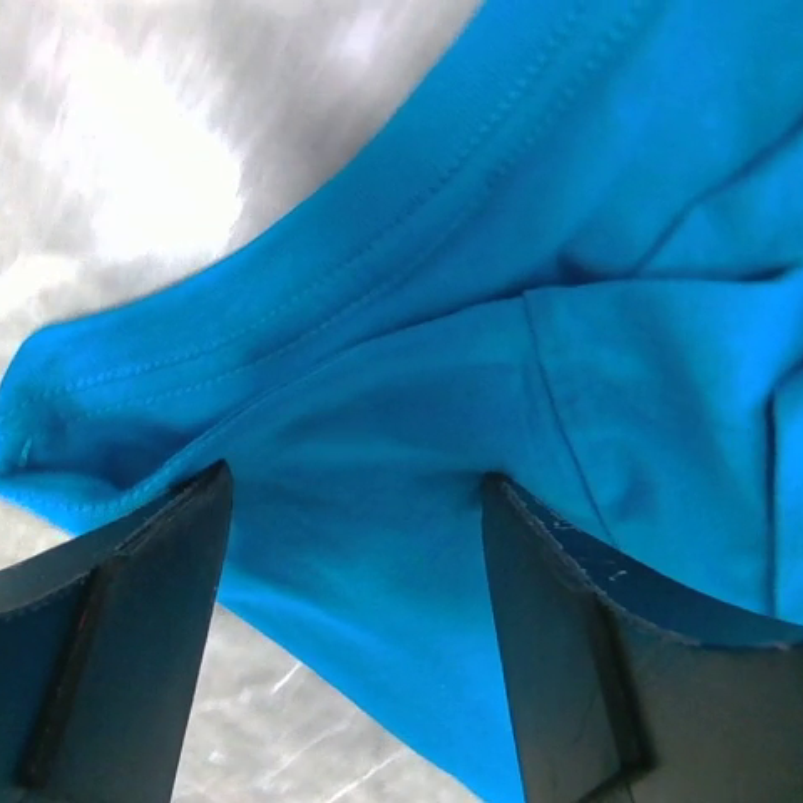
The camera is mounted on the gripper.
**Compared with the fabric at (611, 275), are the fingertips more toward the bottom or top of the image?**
Bottom.

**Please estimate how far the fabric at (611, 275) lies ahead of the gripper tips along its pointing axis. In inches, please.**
0.7 in.

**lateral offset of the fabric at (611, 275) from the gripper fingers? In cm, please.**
Right: 5.0 cm.

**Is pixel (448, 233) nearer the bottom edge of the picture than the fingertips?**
No.

